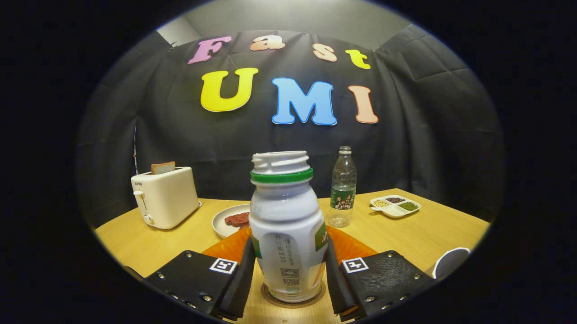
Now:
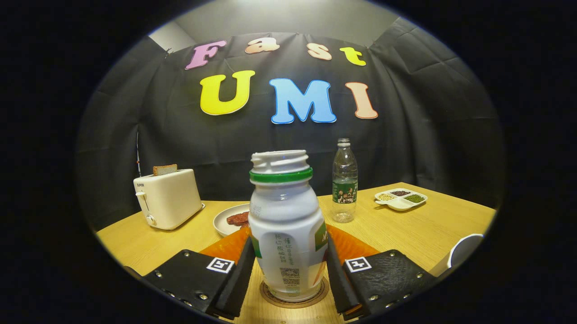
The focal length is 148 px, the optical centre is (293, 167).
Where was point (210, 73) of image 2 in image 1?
[212, 68]
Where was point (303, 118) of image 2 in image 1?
[303, 119]
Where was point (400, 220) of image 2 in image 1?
[393, 227]
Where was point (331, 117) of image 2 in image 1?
[332, 119]
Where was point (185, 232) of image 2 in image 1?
[183, 232]
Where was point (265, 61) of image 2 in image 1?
[269, 59]
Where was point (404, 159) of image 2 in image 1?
[401, 165]
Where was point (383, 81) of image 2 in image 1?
[386, 86]
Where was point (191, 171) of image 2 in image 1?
[189, 169]
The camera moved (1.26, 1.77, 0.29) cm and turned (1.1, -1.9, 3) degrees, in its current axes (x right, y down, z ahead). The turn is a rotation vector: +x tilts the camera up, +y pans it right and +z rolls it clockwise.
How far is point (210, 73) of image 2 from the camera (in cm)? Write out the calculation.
In image 1: (212, 68)
Lens distortion: too large to triangulate
Depth ≈ 57.9 cm
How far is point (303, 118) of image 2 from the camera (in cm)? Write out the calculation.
In image 1: (303, 119)
Lens distortion: too large to triangulate
Depth ≈ 68.5 cm
